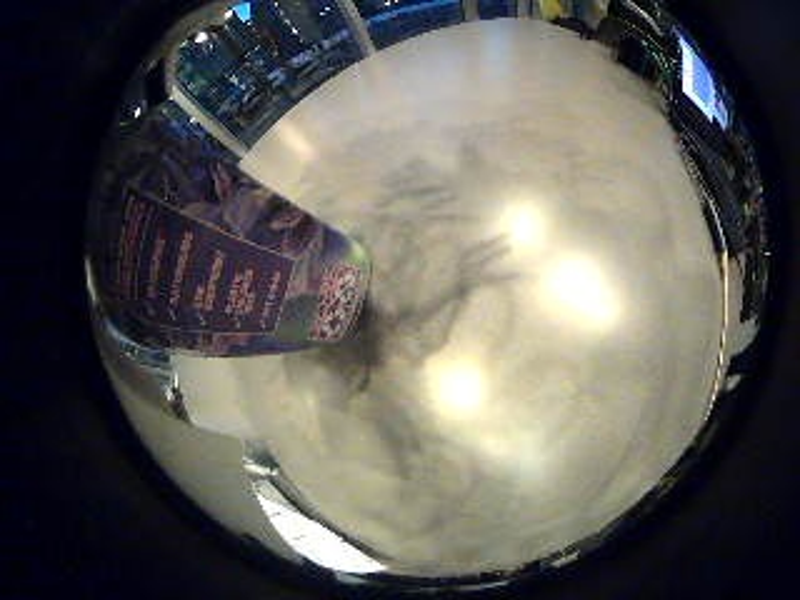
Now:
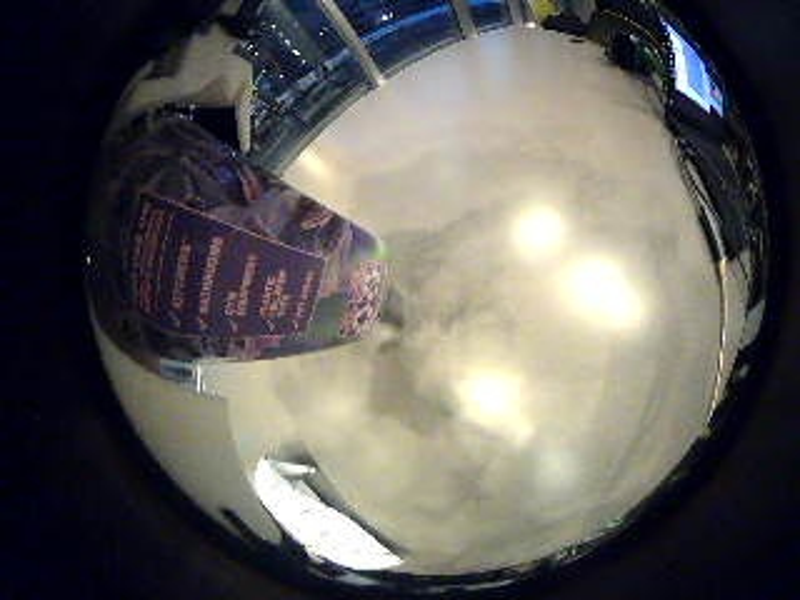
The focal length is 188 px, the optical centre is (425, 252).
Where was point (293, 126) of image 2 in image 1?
[281, 103]
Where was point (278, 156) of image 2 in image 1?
[261, 132]
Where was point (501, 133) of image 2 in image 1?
[497, 121]
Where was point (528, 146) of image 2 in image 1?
[525, 136]
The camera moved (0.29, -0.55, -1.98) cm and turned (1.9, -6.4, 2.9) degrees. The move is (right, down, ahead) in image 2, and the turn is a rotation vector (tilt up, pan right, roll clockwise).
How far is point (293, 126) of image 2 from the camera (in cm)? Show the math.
In image 1: (281, 103)
Lens distortion: too large to triangulate
Estimated depth ~ 112.8 cm
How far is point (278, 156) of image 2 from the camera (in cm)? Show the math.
In image 1: (261, 132)
Lens distortion: too large to triangulate
Estimated depth ~ 127.2 cm
